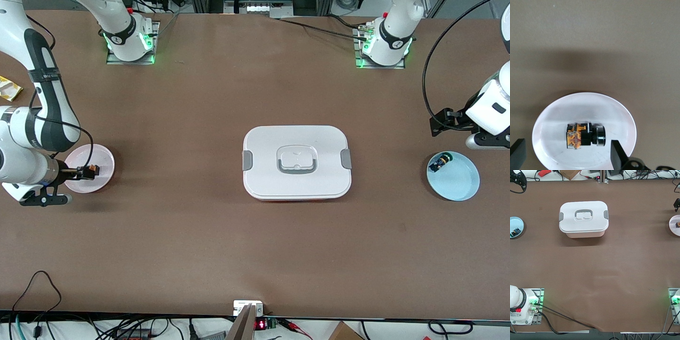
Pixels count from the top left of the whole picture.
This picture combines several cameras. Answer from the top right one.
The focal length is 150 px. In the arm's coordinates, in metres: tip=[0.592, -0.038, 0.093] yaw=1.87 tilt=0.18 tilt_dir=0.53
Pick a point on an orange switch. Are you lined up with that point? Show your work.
Orange switch: at (584, 135)
Spot straight below the gripper: (569, 109)
Offset right in the image ≈ 0.023 m
Offset up in the image ≈ -0.034 m
Image right, in the arm's axes = (cos(yaw), sin(yaw)) = (cos(1.87), sin(1.87)) = (-0.295, 0.956)
Image up, in the arm's axes = (-sin(yaw), cos(yaw)) = (-0.956, -0.295)
Move = offset right × image right + offset up × image up = 0.023 × (-0.295, 0.956) + (-0.034) × (-0.956, -0.295) = (0.026, 0.032) m
New position = tip + move = (0.592, -0.038) + (0.026, 0.032) = (0.618, -0.006) m
Length of the move = √(0.026² + 0.032²) = 0.041 m
Lined up (within 0.02 m)? 0.041 ≥ 0.02, so no
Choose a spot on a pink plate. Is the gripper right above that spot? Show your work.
Pink plate: at (552, 123)
Spot straight below the gripper: (569, 109)
Offset right in the image ≈ -0.032 m
Offset up in the image ≈ -0.027 m
Image right, in the arm's axes = (cos(yaw), sin(yaw)) = (cos(1.87), sin(1.87)) = (-0.295, 0.956)
Image up, in the arm's axes = (-sin(yaw), cos(yaw)) = (-0.956, -0.295)
Move = offset right × image right + offset up × image up = -0.032 × (-0.295, 0.956) + (-0.027) × (-0.956, -0.295) = (0.035, -0.023) m
New position = tip + move = (0.592, -0.038) + (0.035, -0.023) = (0.627, -0.061) m
Length of the move = √(0.035² + (-0.023)²) = 0.042 m
Lined up (within 0.02 m)? 0.042 ≥ 0.02, so no
